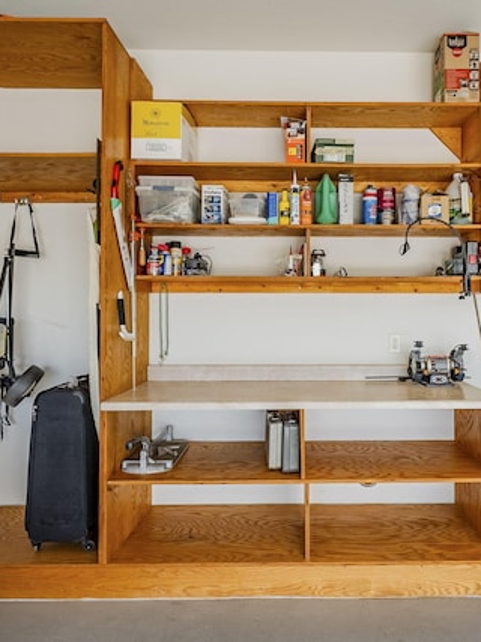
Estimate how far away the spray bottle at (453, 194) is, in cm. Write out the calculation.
Edges: (455, 172), (452, 223)
Physical size ≈ 26.5 cm
Size in pixels = sqrt((455 - 452)^2 + (223 - 172)^2) = 51 px
Focal length ≈ 440 px
Depth = focal length * physical size / size in pixels = 440 * 26.5 / 51 = 228.6 cm
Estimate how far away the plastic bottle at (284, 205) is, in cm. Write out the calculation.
Edges: (284, 189), (284, 225)
Physical size ≈ 18.2 cm
Size in pixels = 225 - 189 = 36 px
Depth = focal length * physical size / size in pixels = 440 * 18.2 / 36 = 222.4 cm
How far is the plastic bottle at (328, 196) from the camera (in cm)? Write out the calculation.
Edges: (326, 173), (326, 224)
Physical size ≈ 26.1 cm
Size in pixels = 224 - 173 = 51 px
Depth = focal length * physical size / size in pixels = 440 * 26.1 / 51 = 225.2 cm
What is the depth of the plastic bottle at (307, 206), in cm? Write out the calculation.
Edges: (306, 182), (306, 225)
Physical size ≈ 22.2 cm
Size in pixels = 225 - 182 = 43 px
Depth = focal length * physical size / size in pixels = 440 * 22.2 / 43 = 227.2 cm
